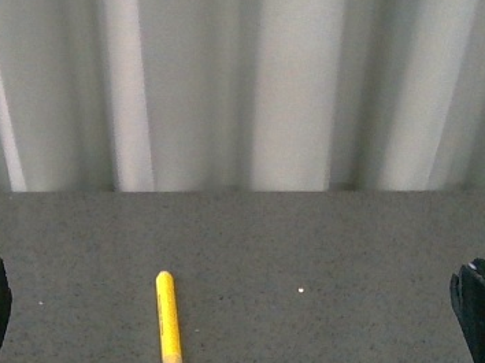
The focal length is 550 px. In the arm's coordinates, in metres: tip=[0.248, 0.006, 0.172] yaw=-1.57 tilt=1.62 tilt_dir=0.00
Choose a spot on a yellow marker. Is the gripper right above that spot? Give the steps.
Yellow marker: pixel (169, 339)
Where the gripper would land: below the image
Offset right in the image ~ -0.024 m
Offset up in the image ~ 0.247 m
Image right, in the arm's axes = (cos(yaw), sin(yaw)) = (cos(-1.57), sin(-1.57)) = (0.001, -1.000)
Image up, in the arm's axes = (-sin(yaw), cos(yaw)) = (1.000, 0.001)
Move = offset right * image right + offset up * image up = -0.024 * (0.001, -1.000) + 0.247 * (1.000, 0.001) = (0.247, 0.024) m
New position = tip + move = (0.248, 0.006) + (0.247, 0.024) = (0.495, 0.030) m
Distance to move = sqrt(0.247**2 + 0.024**2) = 0.248 m
Lined up (within 0.02 m)? 0.248 >= 0.02, so no
